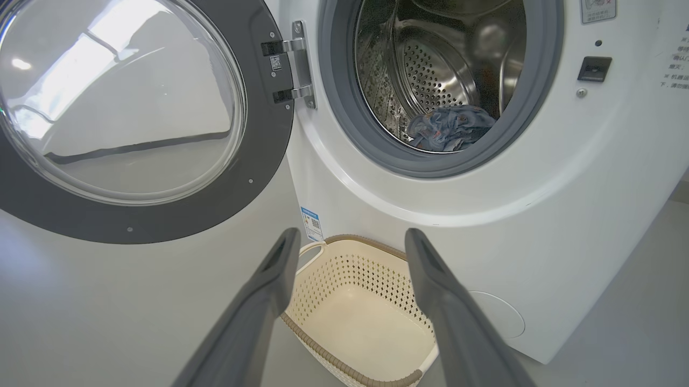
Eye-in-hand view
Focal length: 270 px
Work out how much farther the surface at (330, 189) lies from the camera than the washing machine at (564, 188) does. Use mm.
266 millimetres
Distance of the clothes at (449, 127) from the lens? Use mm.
476 millimetres
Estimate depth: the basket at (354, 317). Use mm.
523 millimetres
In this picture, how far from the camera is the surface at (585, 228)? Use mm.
268 millimetres
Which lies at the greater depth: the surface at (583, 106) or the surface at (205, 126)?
The surface at (205, 126)
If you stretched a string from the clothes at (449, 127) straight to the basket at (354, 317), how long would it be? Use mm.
411 millimetres
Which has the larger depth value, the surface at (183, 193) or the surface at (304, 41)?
The surface at (304, 41)
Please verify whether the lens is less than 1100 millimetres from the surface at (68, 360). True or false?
True
